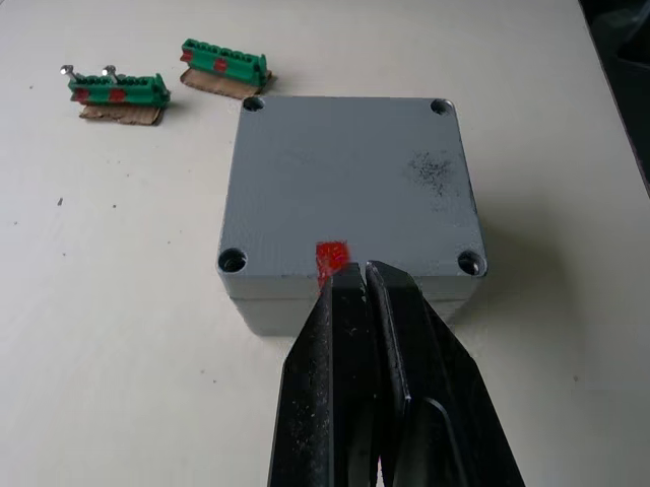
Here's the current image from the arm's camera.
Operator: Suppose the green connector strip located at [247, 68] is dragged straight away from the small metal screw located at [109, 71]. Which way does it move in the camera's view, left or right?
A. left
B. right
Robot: B
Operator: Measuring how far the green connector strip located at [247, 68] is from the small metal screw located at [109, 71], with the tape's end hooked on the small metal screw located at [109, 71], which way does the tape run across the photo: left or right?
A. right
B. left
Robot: A
